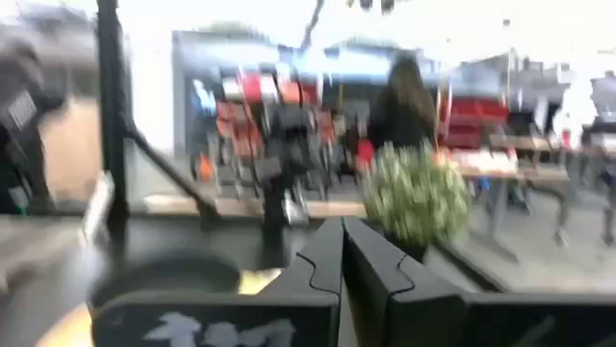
Question: What's the distance from my viewpoint to the point at <558, 51>?
[A] 512cm [B] 360cm
Answer: B

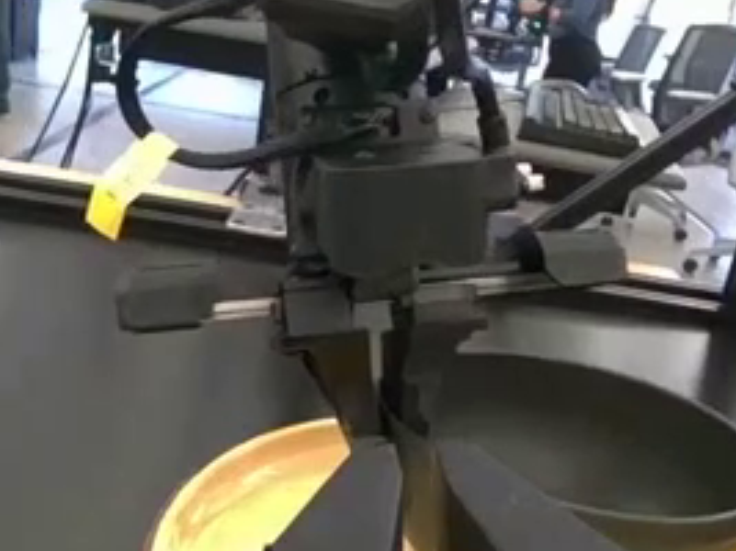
Question: What's the distance from my viewpoint to the point at <486, 403>?
[A] 13cm [B] 39cm [C] 23cm
Answer: B

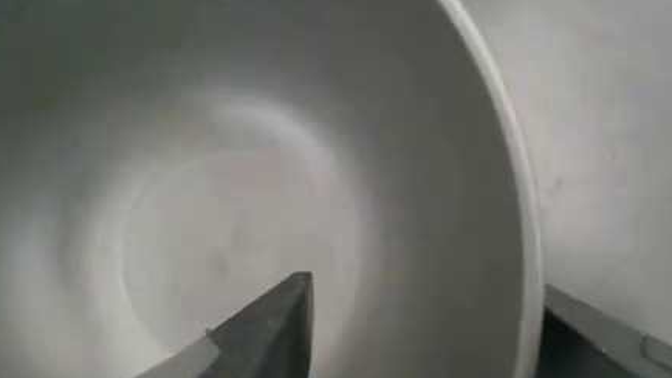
Question: What's the distance from my viewpoint to the point at <305, 349>?
[A] 2cm [B] 5cm [C] 9cm [D] 19cm
Answer: C

